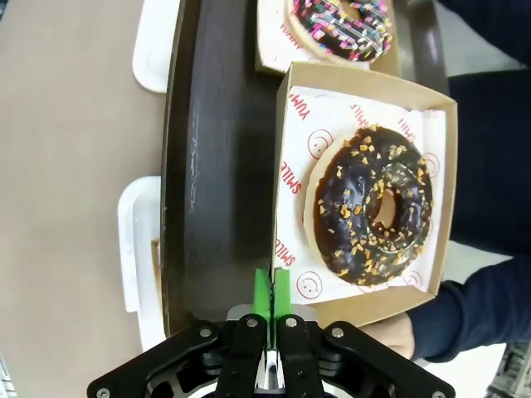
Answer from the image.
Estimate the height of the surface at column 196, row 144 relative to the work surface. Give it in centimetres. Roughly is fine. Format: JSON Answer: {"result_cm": 23}
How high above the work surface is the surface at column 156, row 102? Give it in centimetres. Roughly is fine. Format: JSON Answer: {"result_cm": 0}
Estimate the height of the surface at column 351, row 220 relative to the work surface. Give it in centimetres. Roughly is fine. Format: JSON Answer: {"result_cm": 30}
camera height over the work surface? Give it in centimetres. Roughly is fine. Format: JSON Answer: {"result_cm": 42}
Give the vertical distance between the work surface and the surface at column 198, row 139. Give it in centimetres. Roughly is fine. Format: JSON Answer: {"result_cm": 23}
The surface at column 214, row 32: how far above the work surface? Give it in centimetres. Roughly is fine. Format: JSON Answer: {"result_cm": 23}
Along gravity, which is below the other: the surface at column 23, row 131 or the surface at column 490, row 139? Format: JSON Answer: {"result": "surface at column 23, row 131"}
